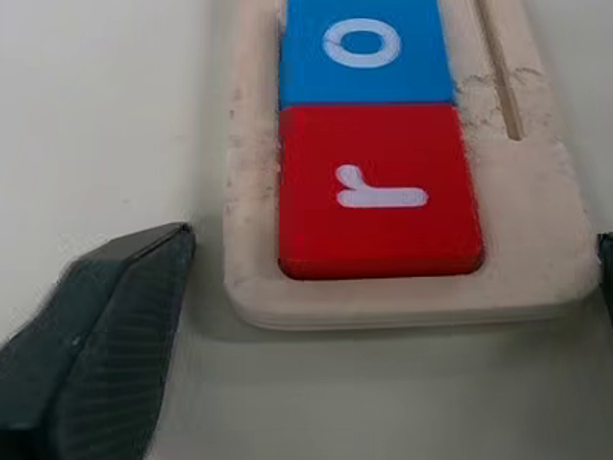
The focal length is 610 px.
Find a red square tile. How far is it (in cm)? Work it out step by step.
Pixel: (375, 197)
Opposite edges: (280, 193), (473, 190)
Apparent size = sqrt((473 - 280)**2 + (193 - 190)**2) = 193 px
Physical size ~ 3.0 cm
Depth = focal length * physical size / apparent size = 610 * 3.0 / 193 = 9.5 cm
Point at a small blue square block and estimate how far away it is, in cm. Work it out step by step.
Pixel: (361, 46)
Opposite edges: (282, 49), (444, 43)
Apparent size = sqrt((444 - 282)**2 + (49 - 43)**2) = 162 px
Physical size ~ 3.0 cm
Depth = focal length * physical size / apparent size = 610 * 3.0 / 162 = 11.3 cm
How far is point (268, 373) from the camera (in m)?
0.099
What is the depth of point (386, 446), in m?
0.092
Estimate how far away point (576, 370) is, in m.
0.099
